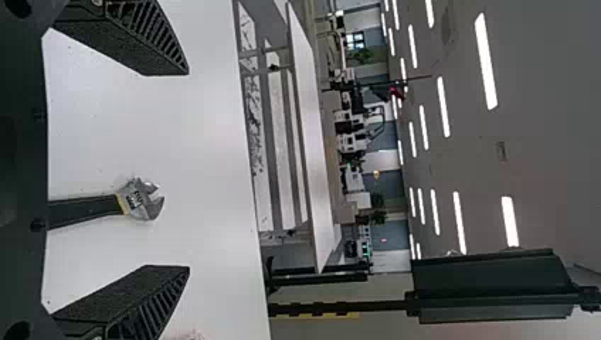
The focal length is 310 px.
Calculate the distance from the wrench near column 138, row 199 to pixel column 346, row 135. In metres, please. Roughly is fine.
Best guess: 9.4 m.
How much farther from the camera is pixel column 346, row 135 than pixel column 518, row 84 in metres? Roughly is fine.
It's 6.2 m deeper.
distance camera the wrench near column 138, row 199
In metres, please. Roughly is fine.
Close to 0.3 m.
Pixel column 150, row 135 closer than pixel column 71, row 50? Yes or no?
no
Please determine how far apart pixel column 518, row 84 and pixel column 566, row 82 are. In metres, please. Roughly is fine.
About 0.8 m apart.
